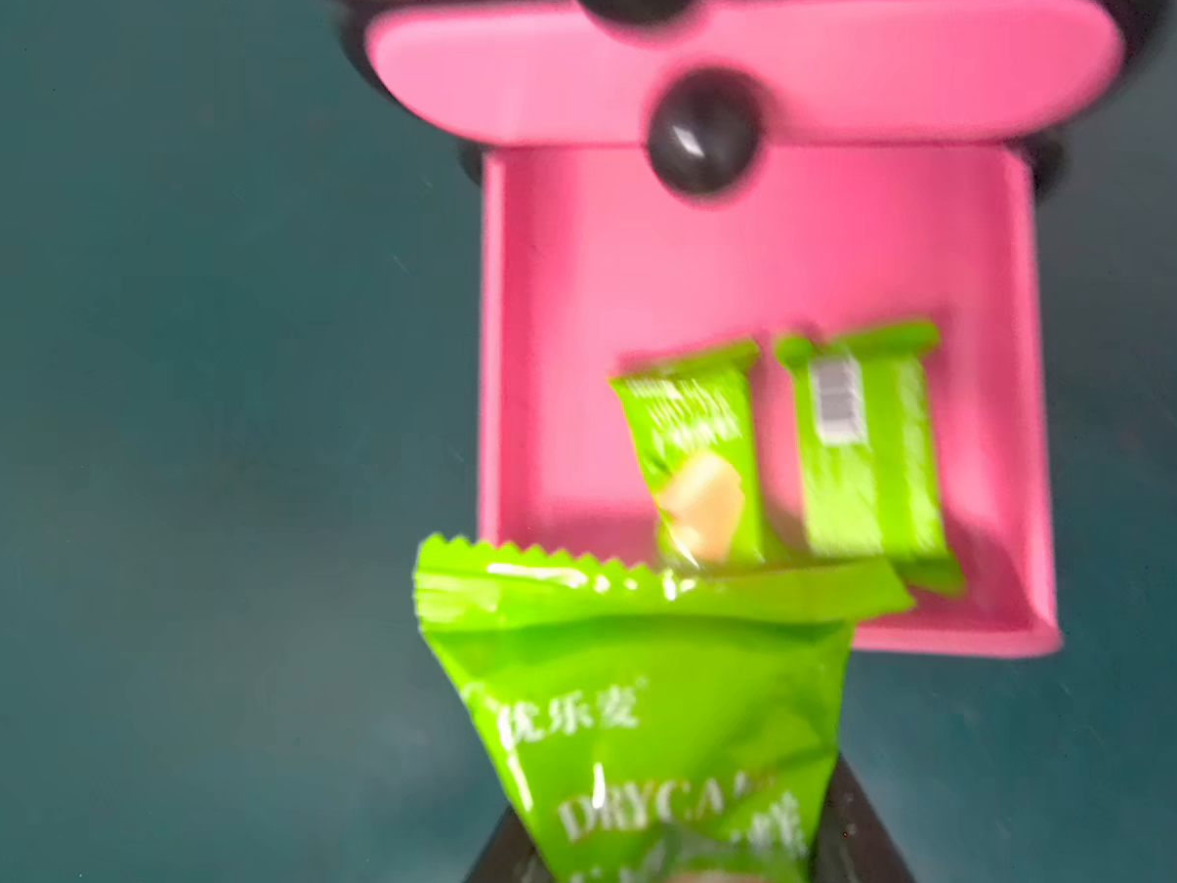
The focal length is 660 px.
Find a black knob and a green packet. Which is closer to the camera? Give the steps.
Black knob: at (706, 121), depth ≈ 12.2 cm
Green packet: at (862, 410), depth ≈ 18.0 cm
Depths: 12.2 < 18.0
Closer to the camera: black knob
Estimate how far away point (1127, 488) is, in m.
0.22
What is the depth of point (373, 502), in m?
0.27
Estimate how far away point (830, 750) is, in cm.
6.9
